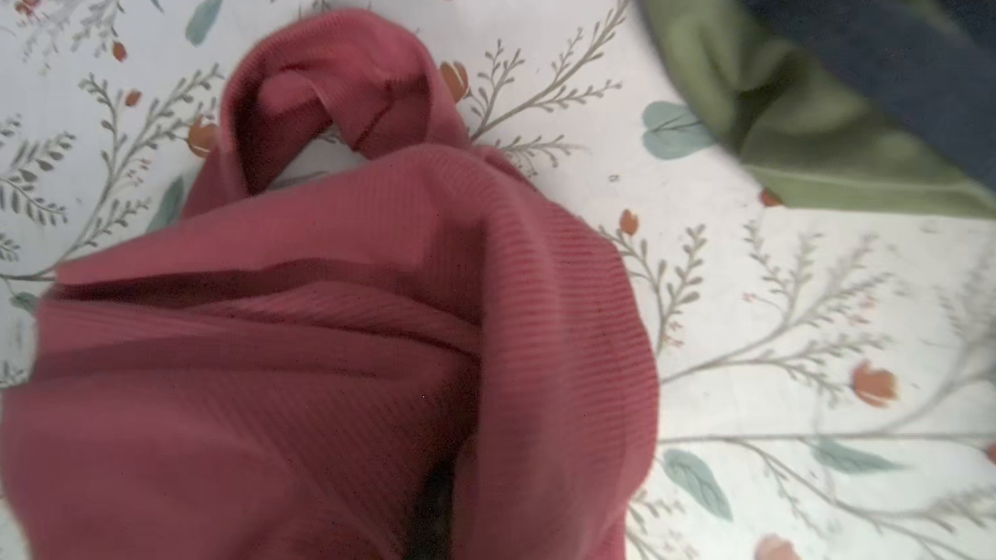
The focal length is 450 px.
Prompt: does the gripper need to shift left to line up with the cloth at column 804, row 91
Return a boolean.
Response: false

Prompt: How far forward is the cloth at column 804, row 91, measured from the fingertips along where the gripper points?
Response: 49 mm

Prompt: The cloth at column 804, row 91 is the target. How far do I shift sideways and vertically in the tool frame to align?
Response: right by 86 mm, then up by 68 mm

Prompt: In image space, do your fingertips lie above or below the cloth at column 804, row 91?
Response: below

